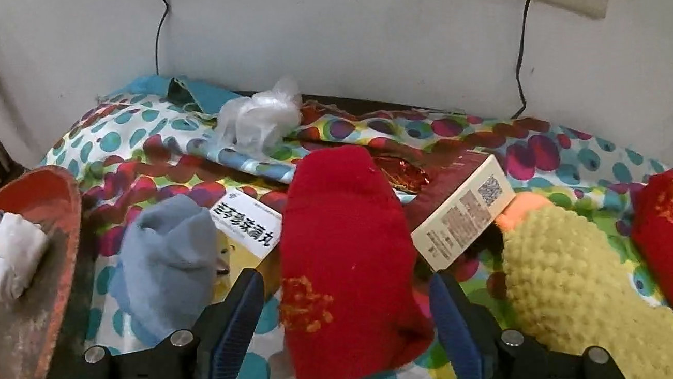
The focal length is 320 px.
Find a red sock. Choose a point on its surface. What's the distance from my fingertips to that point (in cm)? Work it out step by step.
Where the fingertips would meet: pixel (348, 280), depth ≈ 12.9 cm
Red sock: pixel (341, 255), depth ≈ 11.8 cm
Forward = object depth − fingertip depth = 11.8 − 12.9 = -1.1 cm
Right of the fingertips ≈ -0.3 cm
Down from the fingertips ≈ -1.3 cm
Distance = √(forward² + right² + down²) = √((-1.1)² + (-0.3)² + (-1.3)²) = 1.7 cm
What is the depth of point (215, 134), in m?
0.22
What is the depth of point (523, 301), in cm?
12.1
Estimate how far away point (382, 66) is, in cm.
26.8
